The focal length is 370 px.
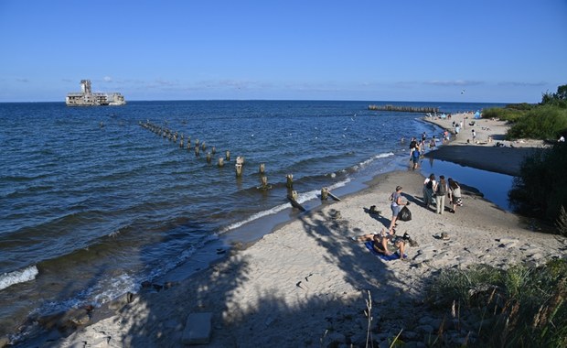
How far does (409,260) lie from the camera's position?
11.3 metres

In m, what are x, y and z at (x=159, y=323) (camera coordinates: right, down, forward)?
(-2.94, 3.55, 8.88)

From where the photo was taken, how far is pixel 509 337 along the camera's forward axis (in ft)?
15.7

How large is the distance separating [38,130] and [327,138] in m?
39.9

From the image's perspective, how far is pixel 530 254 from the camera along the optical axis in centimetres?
1103

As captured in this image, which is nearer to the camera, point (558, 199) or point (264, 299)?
point (264, 299)

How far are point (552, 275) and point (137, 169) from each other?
2518cm

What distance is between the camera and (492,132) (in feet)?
159

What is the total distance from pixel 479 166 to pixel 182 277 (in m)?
24.5

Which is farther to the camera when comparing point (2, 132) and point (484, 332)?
point (2, 132)

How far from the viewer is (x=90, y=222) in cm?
1625

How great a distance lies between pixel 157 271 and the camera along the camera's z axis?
12.0 metres

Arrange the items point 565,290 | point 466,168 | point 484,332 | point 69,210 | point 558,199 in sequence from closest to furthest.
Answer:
point 565,290, point 484,332, point 558,199, point 69,210, point 466,168

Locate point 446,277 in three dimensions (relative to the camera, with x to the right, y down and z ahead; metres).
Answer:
(3.67, 2.32, 8.42)

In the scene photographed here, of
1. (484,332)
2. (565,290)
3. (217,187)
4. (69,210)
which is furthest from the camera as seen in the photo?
(217,187)

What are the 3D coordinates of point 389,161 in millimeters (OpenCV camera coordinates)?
(9244, -1081, 32750)

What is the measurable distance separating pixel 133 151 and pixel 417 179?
83.3ft

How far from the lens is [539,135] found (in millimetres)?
38562

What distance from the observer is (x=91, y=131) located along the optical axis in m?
51.7

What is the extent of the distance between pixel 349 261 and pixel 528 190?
11.2 m

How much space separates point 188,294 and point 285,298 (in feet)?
8.98

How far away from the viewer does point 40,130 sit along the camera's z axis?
52.1m

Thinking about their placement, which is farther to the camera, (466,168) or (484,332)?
(466,168)
